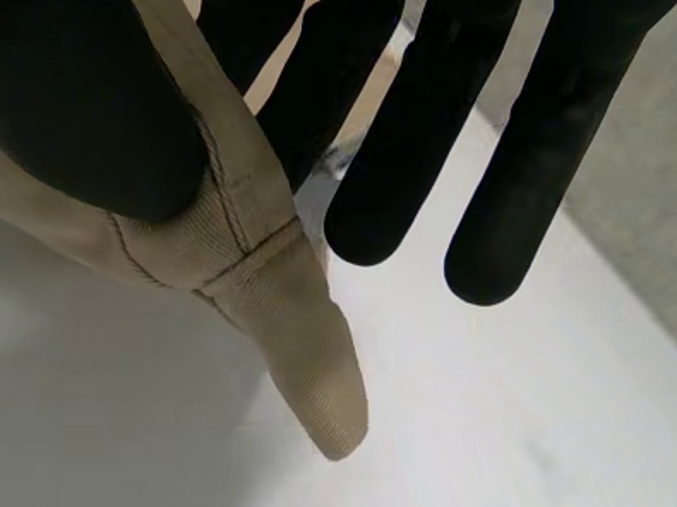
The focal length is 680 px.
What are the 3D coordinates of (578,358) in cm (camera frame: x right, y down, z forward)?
(16.3, 7.3, 47.3)

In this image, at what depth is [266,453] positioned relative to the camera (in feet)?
0.746

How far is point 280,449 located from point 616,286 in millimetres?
509

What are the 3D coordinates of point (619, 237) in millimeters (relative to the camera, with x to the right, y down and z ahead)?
(273, -15, 685)

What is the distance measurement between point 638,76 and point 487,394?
1.382ft

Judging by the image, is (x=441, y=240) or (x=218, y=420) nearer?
(x=218, y=420)

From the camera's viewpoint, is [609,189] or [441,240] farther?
[609,189]

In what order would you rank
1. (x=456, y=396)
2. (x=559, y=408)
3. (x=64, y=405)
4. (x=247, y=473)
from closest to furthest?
(x=64, y=405)
(x=247, y=473)
(x=456, y=396)
(x=559, y=408)

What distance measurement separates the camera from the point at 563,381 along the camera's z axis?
1.418 feet

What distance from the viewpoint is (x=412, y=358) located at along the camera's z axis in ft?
1.073

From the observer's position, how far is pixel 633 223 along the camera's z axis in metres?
0.677

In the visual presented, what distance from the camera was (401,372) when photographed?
1.030ft

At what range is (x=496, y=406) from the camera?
355mm

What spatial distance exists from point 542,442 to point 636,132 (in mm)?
399

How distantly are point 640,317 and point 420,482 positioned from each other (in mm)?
445

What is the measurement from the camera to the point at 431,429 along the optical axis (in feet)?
0.994

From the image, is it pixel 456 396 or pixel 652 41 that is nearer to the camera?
pixel 456 396

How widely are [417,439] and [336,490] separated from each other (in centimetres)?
6.2

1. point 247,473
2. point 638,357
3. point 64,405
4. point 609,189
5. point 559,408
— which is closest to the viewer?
point 64,405

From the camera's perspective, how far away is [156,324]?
228 millimetres

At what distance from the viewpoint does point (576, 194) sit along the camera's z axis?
0.693 metres

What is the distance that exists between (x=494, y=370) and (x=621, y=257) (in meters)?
0.369

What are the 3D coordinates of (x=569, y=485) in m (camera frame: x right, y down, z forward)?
(0.120, 0.121, 0.357)
